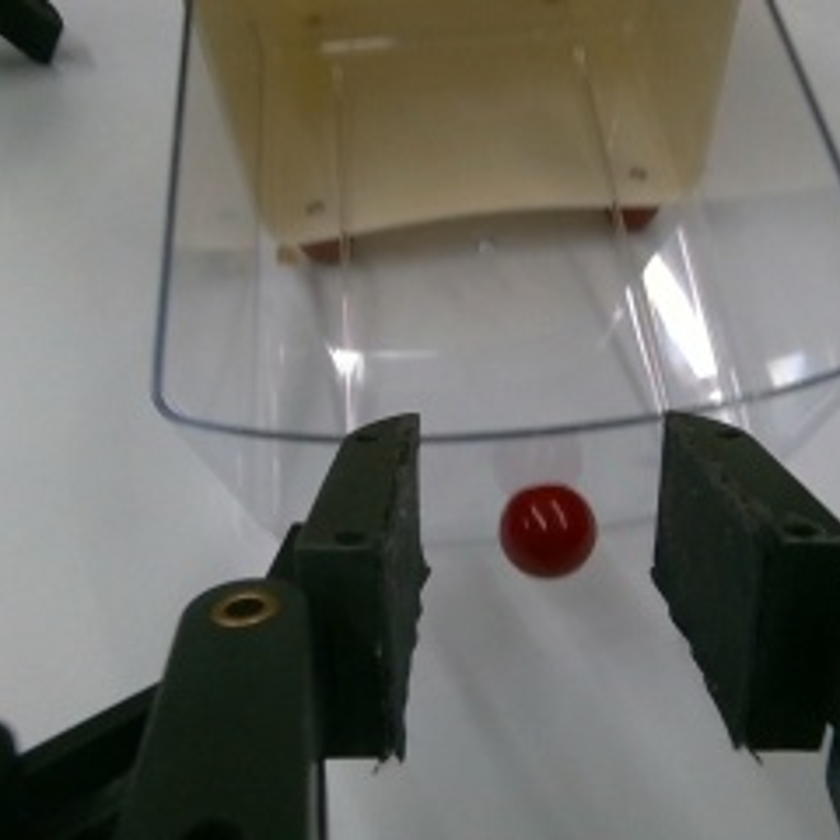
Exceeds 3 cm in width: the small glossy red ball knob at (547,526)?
No
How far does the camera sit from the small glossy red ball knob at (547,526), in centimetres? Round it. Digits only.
13
